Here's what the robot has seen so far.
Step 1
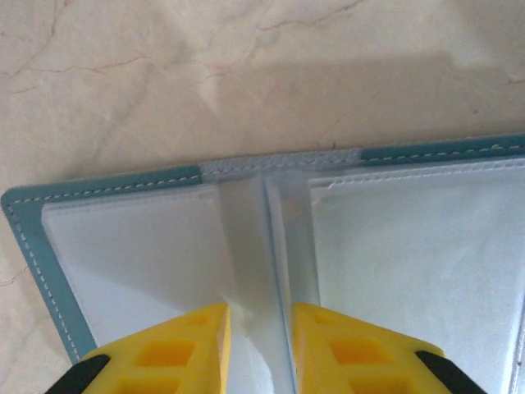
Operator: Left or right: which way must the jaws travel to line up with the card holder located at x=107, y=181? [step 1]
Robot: left
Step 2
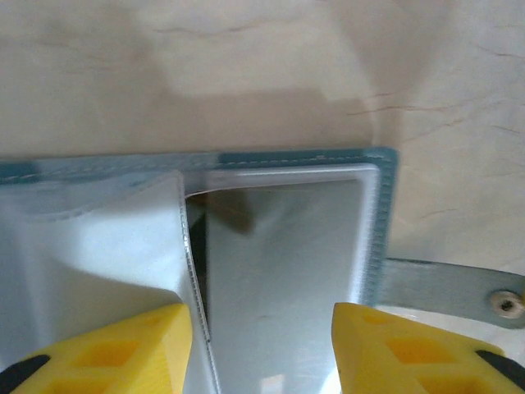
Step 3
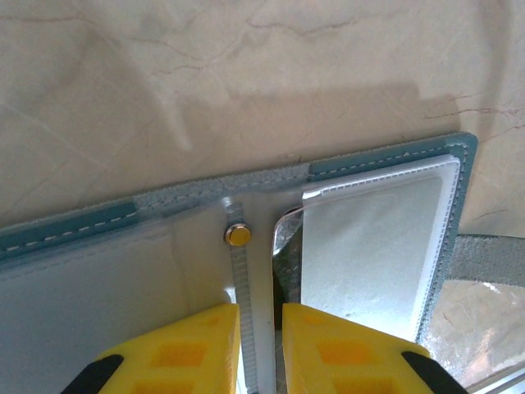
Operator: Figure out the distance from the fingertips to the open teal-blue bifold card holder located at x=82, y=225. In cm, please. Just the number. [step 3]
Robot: 5.4
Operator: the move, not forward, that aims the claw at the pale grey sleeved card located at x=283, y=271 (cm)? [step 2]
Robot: right 0.7, up 0.7
